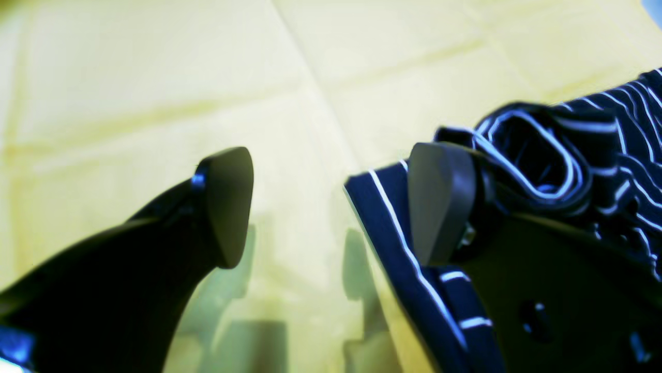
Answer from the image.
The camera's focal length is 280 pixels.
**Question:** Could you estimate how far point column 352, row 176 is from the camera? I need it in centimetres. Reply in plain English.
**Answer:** The camera sees point column 352, row 176 at a depth of 22.0 cm.

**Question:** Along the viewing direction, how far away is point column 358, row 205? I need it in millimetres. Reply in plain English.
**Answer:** The z-distance from the camera to point column 358, row 205 is 211 mm.

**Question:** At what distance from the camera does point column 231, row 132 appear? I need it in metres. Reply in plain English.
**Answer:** The camera sees point column 231, row 132 at a depth of 0.229 m.

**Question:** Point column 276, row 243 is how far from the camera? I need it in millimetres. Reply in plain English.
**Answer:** From where the picture was taken, point column 276, row 243 is about 197 mm away.

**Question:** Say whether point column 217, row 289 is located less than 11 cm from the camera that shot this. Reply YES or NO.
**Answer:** NO

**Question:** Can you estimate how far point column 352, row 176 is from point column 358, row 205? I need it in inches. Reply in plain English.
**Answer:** Point column 352, row 176 lies at a distance from point column 358, row 205 of about 0.9 in.

